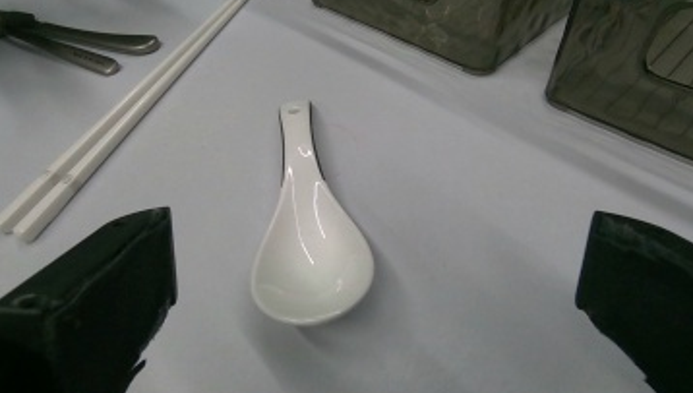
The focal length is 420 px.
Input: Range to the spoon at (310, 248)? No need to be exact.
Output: 0.17 m.
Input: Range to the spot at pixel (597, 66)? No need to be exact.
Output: 0.18 m.
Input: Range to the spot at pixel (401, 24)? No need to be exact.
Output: 0.25 m.
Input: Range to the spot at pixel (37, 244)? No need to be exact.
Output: 0.18 m.
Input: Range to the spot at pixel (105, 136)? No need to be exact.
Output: 0.23 m.
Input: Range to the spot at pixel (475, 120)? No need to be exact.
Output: 0.21 m.
